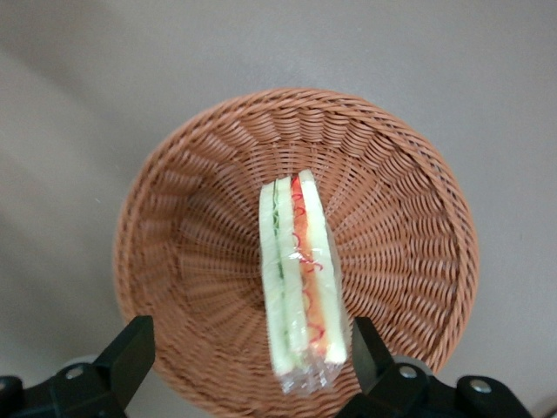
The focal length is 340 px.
Question: Need depth of the sandwich seen at column 300, row 284 from the camera.
Answer: That's 22.1cm.

Question: camera to the point at column 197, row 202 distance pls
Answer: Its depth is about 30.7cm.

Question: I want to know how far the point at column 23, row 159 is from the camera.
Answer: The camera is 31.4cm from the point at column 23, row 159.

Question: What's the distance from my viewpoint to the point at column 171, row 345?
Answer: It's about 30.0cm away.

Question: Estimate the distance from the camera to the point at column 425, row 253.
Answer: The point at column 425, row 253 sits about 29.2cm away.

Question: If you stretched a string from the sandwich seen at column 300, row 284 straight to the point at column 448, row 40, how long would it be?
Answer: 24.5cm

Question: does the camera sit more than 10cm from the point at column 319, row 114
Answer: yes

